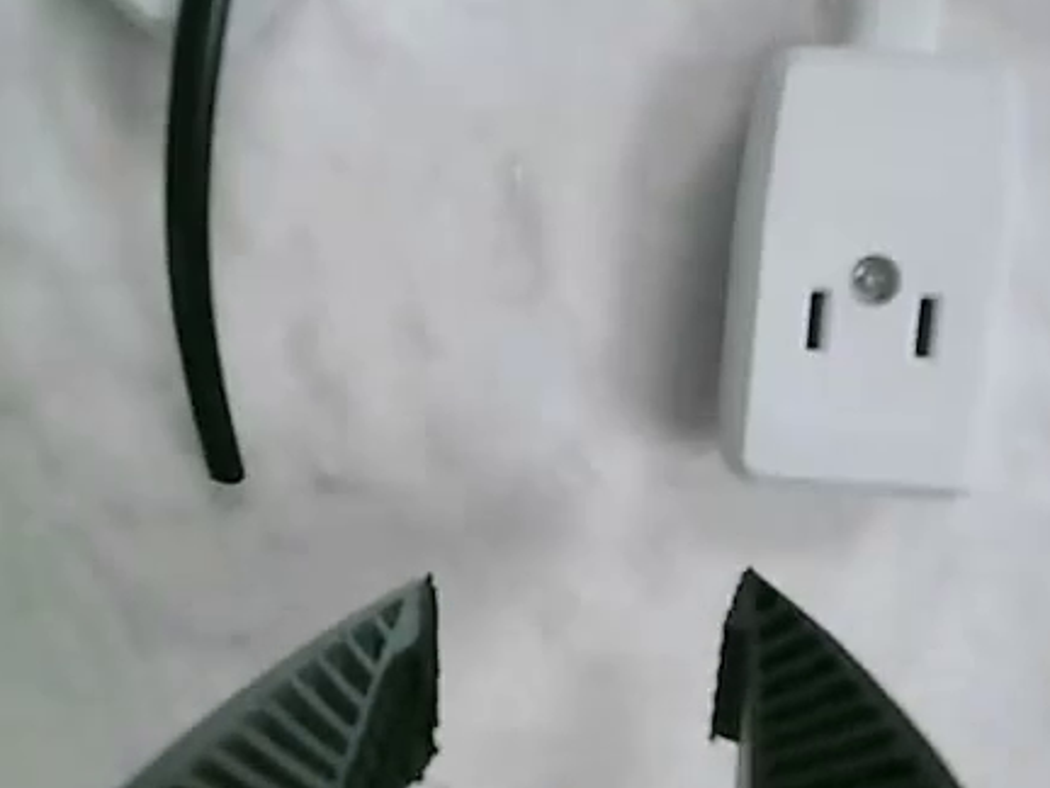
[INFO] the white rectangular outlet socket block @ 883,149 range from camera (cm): 12.2
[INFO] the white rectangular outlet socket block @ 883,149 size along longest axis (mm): 48
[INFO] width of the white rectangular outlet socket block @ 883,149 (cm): 2.9
